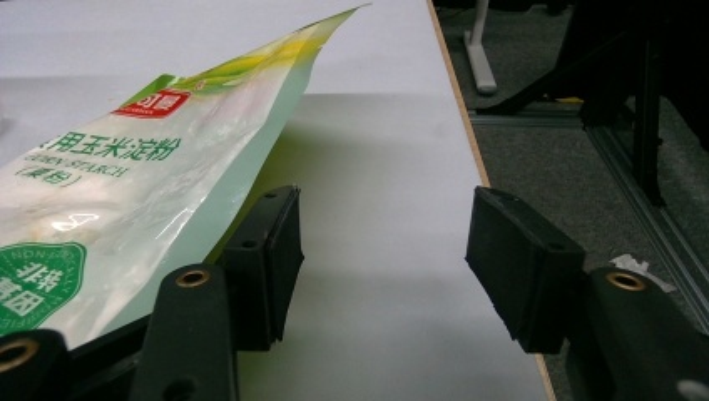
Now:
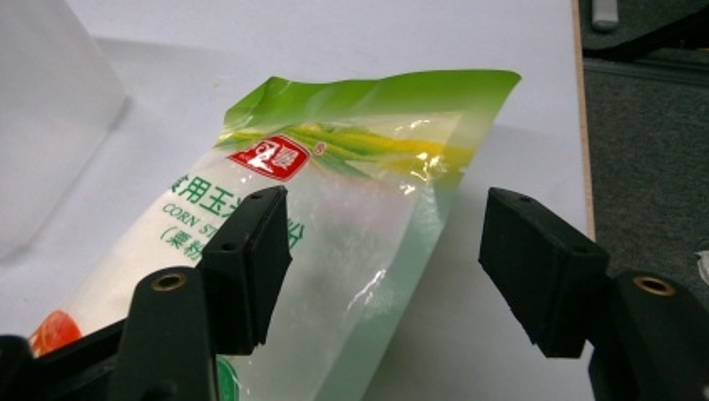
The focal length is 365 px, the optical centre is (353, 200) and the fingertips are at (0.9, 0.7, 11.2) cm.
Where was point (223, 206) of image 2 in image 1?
[97, 147]
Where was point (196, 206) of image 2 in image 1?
[66, 152]
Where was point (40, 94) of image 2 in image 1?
out of view
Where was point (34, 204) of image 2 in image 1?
out of view
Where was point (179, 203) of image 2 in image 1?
[47, 153]
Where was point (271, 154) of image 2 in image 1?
[153, 102]
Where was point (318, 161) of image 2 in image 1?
[199, 94]
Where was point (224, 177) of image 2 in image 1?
[102, 127]
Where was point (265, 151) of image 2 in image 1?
[146, 101]
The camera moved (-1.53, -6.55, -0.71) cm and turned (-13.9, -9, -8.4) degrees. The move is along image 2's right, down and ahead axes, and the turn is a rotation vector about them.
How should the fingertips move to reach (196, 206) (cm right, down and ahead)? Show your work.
In image 1: (66, 152)
Lens distortion: small
Without the rotation = (66, 152) rotated by (13.9, 9, 8.4) degrees = (148, 30)
Disparity in y = 30 - 206 = -176 px
Pixels from centre = 30 - 200 = -170 px
Depth = (focal length × move down - pixels from centre × move ahead) / disparity = (365 × (-6.55) - (-170) × (-0.71)) / (-176) = (-2390.75 - 120.7) / (-176) = -2511.45 / (-176) = 14.3 cm
Right of the camera = (x - centre x) × depth / focal length = (196 - 353) × 14.3 / 365 = -6.2 cm
Down from the camera = (y - centre y) × depth / focal length = (206 - 200) × 14.3 / 365 = 0.2 cm
Offset = (right, down, depth) - fingertips = (-6.2, 0.2, 14.3) - (0.9, 0.7, 11.2) = (-7.1, -0.5, 3.1) cm
If I closed now, would that point be between the fingertips? no
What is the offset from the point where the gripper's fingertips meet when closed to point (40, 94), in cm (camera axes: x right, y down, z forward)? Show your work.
In image 1: out of view, so can't triangulate
Depth by eye ≈ 17.6 cm
Right of the camera ≈ -15.3 cm
Down from the camera ≈ -5.2 cm
Offset = (right, down, depth) - fingertips = (-15.3, -5.2, 17.6) - (0.9, 0.7, 11.2) = (-16.2, -5.9, 6.4) cm
If I closed now, would that point be between the fingertips? no
